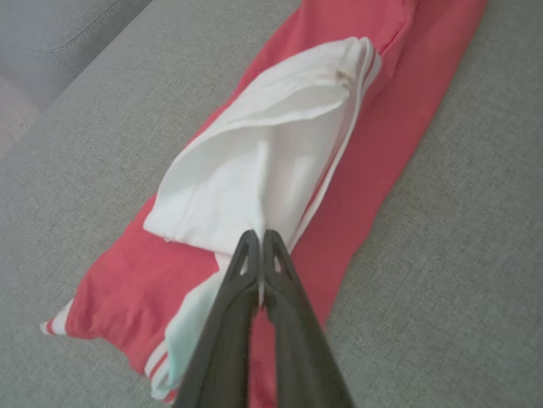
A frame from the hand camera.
How far is the surface at (202, 93) away from the surface at (323, 304), in mm?
Around 176 mm
Please tell me the depth of the surface at (323, 304) as seen from the camera. I need it in mm.
Around 142 mm
camera to the surface at (521, 57) distance pls
I need it in mm.
Around 186 mm
What depth would a depth sensor at the camera report for the surface at (125, 304), in mm?
Around 132 mm
Say which is more distant from the camera: the surface at (237, 151) or the surface at (202, 93).
The surface at (202, 93)
Please report the distance between the lens and the surface at (222, 184). I need it in mm.
Around 125 mm
